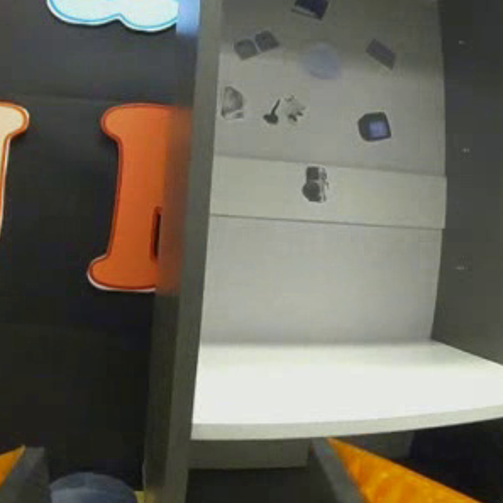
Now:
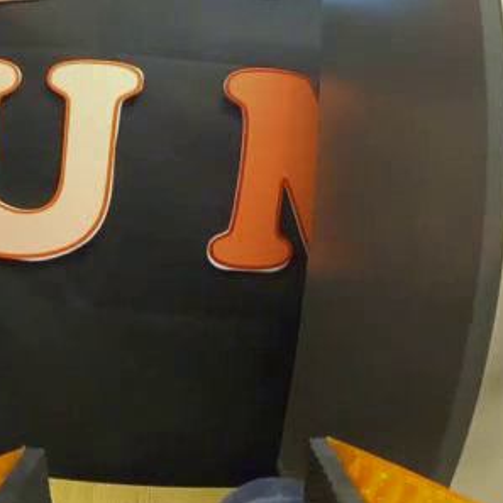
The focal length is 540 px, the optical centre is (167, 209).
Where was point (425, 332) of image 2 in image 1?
[175, 352]
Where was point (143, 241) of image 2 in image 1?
[30, 262]
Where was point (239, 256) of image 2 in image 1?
[117, 277]
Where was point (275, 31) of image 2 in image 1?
[153, 67]
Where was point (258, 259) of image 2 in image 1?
[134, 281]
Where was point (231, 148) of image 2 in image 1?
[108, 178]
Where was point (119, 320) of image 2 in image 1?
[12, 333]
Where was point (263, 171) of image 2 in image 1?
[137, 200]
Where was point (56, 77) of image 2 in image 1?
out of view
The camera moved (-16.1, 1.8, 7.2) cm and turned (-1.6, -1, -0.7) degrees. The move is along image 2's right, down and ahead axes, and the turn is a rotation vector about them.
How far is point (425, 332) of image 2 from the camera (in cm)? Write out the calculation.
In image 1: (175, 352)
Lens distortion: too large to triangulate
Depth: about 32.3 cm
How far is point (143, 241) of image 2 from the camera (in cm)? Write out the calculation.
In image 1: (30, 262)
Lens distortion: too large to triangulate
Depth: about 72.5 cm
